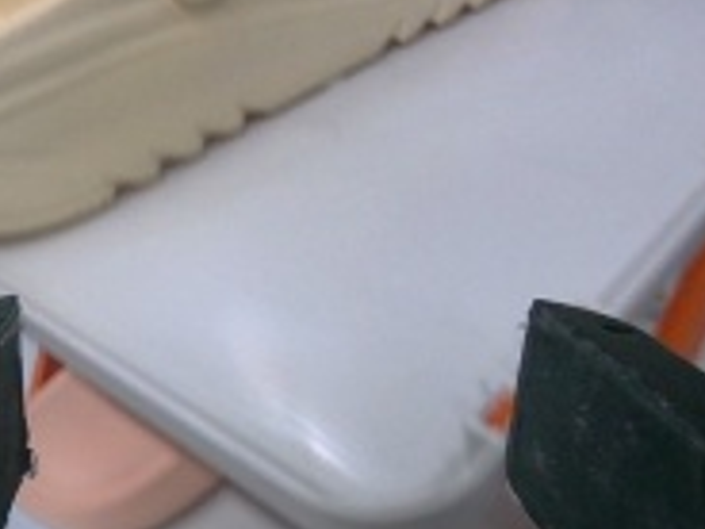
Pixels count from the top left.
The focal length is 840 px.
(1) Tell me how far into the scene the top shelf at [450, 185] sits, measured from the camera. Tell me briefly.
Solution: Around 22.1 centimetres.
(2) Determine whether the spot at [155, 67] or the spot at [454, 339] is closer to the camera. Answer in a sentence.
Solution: It's the spot at [454, 339].
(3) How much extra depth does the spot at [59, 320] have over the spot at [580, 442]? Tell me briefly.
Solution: by 9.7 centimetres
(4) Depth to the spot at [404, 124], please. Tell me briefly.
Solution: Roughly 24.5 centimetres from the viewpoint.
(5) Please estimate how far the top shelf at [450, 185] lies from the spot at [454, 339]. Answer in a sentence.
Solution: I'd say 5.5 centimetres.
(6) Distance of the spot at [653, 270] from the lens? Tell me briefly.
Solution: About 18.5 centimetres from the camera.
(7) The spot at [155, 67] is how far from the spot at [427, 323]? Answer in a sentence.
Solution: It comes to 9.9 centimetres.
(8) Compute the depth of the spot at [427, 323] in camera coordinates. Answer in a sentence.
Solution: That's 18.3 centimetres.
